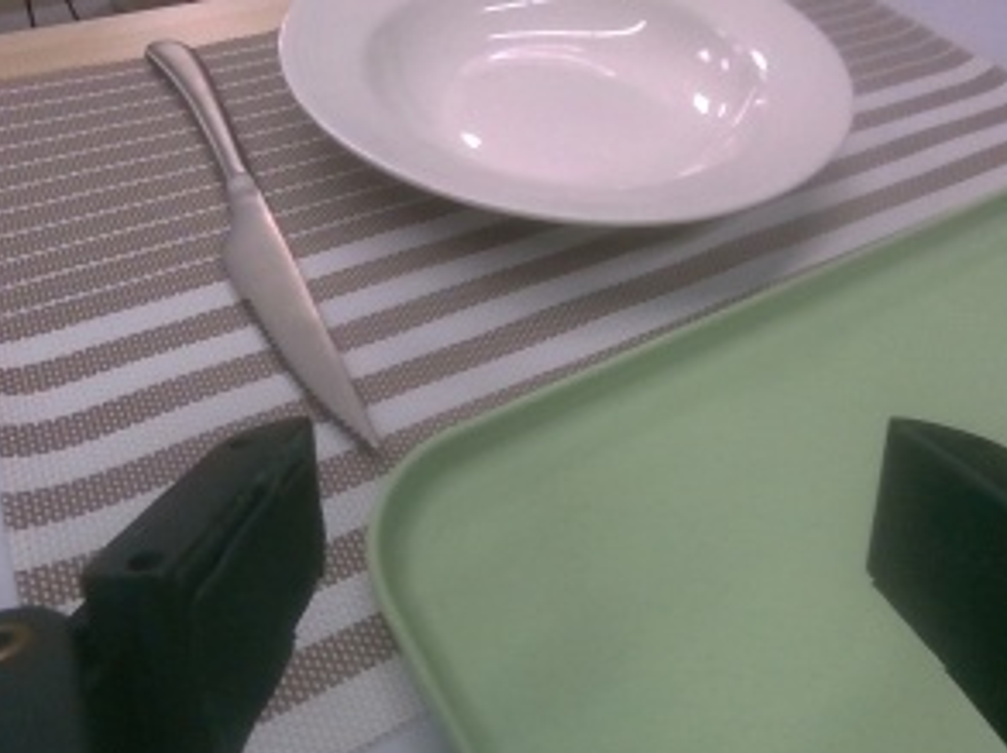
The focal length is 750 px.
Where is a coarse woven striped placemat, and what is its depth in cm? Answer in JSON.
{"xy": [479, 300], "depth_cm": 23.8}
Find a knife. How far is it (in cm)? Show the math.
Pixel: (262, 266)
Endpoints: (223, 264), (280, 237)
Apparent size = √((280 − 223)² + (264 − 237)²) = 63 px
Real size ≈ 1.9 cm
Depth = focal length × real size ÷ apparent size = 750 × 1.9 ÷ 63 = 22.6 cm
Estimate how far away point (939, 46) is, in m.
0.373
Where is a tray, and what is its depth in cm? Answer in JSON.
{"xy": [675, 675], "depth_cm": 16.9}
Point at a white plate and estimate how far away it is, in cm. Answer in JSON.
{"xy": [616, 111], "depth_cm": 30.3}
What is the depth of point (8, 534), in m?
0.177
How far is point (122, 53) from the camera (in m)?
0.323
